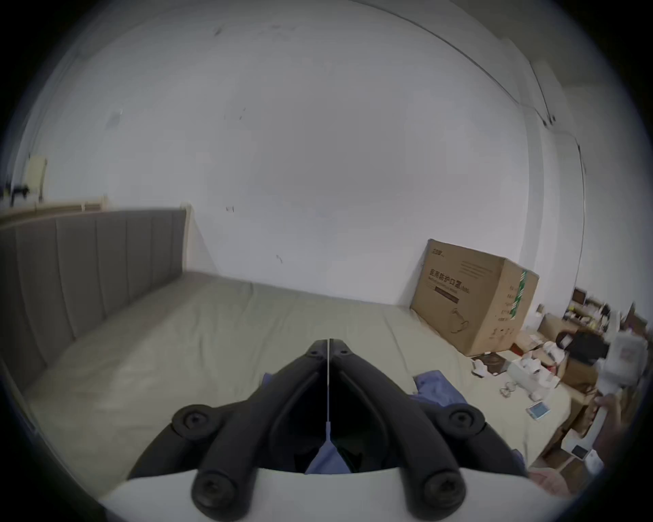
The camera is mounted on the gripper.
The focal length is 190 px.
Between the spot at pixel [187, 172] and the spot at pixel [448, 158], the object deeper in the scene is the spot at pixel [448, 158].
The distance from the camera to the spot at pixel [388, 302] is 1.25 m.
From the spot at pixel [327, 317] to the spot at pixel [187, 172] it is 1.14 m.
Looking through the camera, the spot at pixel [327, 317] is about 0.87 m away.
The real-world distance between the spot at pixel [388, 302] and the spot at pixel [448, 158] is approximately 1.14 m.
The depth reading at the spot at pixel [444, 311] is 0.94 m.
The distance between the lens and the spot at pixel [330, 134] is 0.96 m.
